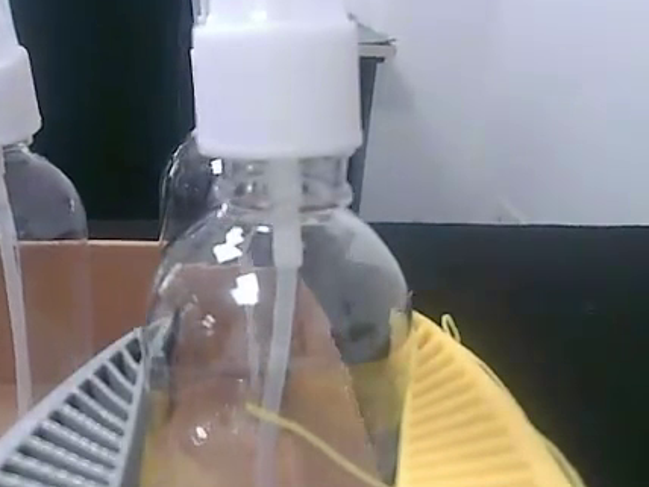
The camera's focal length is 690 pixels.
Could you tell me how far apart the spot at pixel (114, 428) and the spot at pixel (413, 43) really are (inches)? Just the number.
56.4
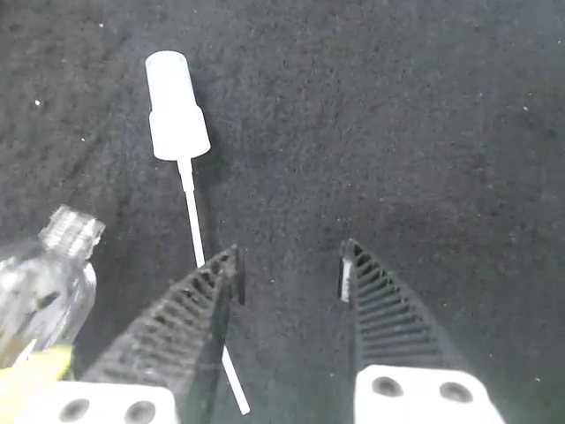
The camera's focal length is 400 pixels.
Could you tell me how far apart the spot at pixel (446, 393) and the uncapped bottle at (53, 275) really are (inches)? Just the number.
5.4
